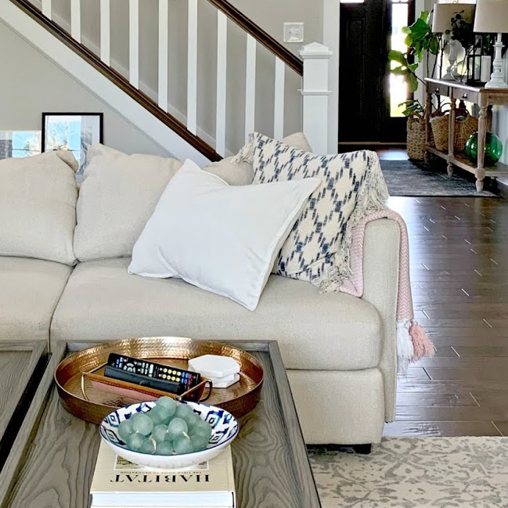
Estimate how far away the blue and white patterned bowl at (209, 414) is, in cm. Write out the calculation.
Edges: (99, 431), (235, 437)
Physical size: about 24.8 cm
Size in pixels = sqrt((235 - 99)^2 + (437 - 431)^2) = 136 px
Focal length: about 1000 px
Depth = focal length * physical size / size in pixels = 1000 * 24.8 / 136 = 182.4 cm
